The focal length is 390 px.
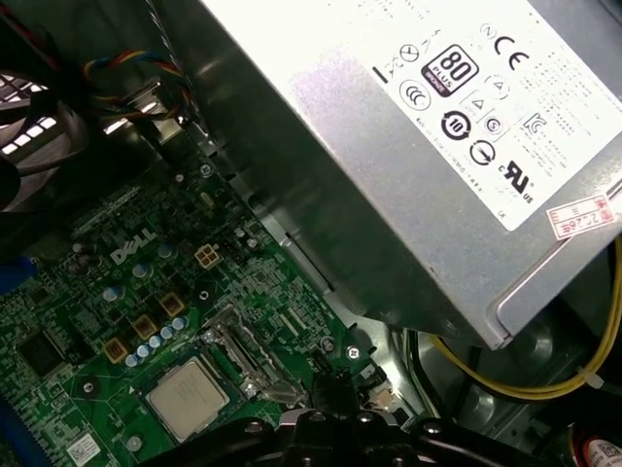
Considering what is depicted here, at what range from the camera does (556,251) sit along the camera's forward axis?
3.20 inches

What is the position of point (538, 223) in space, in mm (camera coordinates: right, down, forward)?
(49, -3, 82)

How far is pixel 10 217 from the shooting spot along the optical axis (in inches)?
5.90

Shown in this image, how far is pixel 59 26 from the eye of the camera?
12.9 centimetres

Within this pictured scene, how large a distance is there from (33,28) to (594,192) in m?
0.168

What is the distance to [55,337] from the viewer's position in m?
0.202

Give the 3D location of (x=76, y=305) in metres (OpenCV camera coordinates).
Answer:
(-0.127, 0.036, 0.205)

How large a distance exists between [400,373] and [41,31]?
0.223 m

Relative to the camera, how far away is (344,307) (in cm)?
22.5

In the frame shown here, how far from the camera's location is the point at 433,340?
7.45 inches

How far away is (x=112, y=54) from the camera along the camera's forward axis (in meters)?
0.148

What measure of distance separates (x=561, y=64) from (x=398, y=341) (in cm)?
16.9

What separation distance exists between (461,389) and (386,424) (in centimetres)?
13.8

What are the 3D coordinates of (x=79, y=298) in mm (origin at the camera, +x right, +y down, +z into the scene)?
(-125, 32, 206)

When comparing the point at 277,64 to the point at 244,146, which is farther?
the point at 244,146

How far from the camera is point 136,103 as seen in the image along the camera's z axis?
186 mm

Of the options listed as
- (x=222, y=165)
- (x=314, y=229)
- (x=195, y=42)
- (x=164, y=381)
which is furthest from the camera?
(x=222, y=165)

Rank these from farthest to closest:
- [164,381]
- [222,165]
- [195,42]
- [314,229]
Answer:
[222,165]
[164,381]
[314,229]
[195,42]

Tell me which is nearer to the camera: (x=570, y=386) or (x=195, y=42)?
(x=195, y=42)

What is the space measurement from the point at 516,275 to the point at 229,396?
0.167 metres

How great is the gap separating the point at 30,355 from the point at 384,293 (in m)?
0.190

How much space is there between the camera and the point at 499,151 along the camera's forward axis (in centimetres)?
8.4

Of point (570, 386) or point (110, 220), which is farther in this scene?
point (110, 220)
